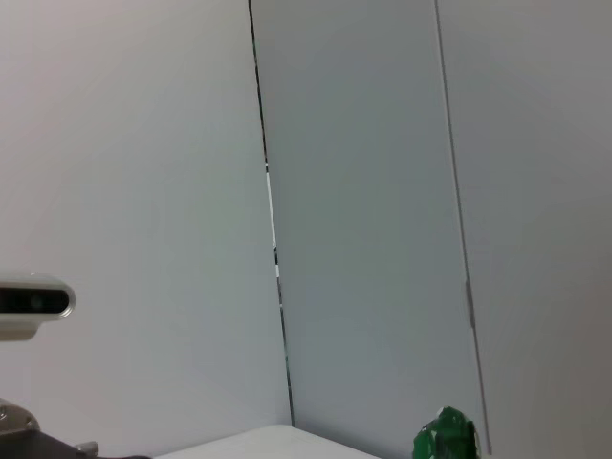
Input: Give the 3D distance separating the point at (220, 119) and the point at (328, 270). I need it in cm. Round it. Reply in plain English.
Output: Measured in 3D, the distance from the point at (220, 119) to the point at (328, 270) is 29 cm.
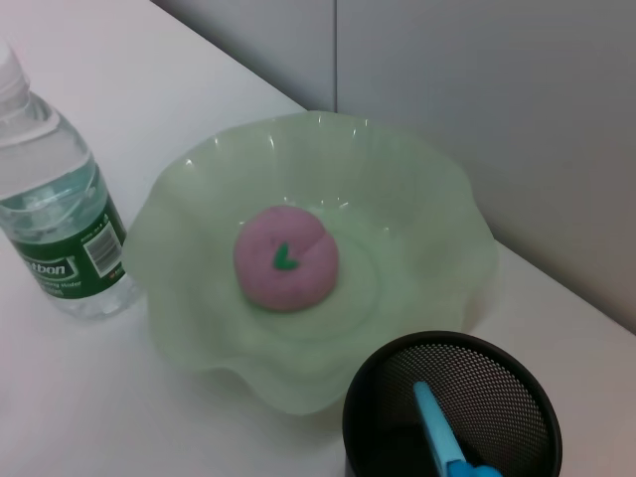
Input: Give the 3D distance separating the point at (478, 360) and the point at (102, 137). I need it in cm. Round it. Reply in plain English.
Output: Measured in 3D, the distance from the point at (478, 360) to the point at (102, 137) is 37 cm.
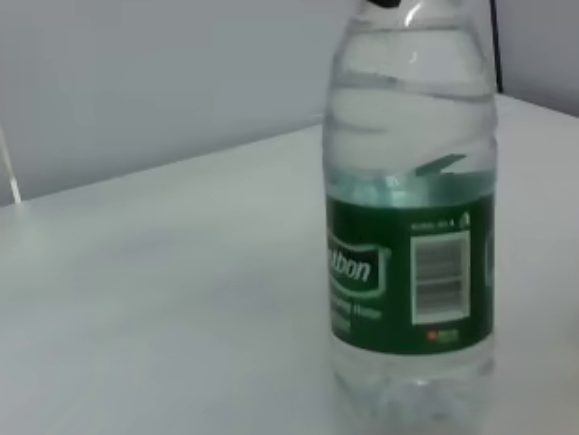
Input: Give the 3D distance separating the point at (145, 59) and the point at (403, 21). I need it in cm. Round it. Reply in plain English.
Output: Measured in 3D, the distance from the point at (145, 59) to the point at (403, 21) is 49 cm.
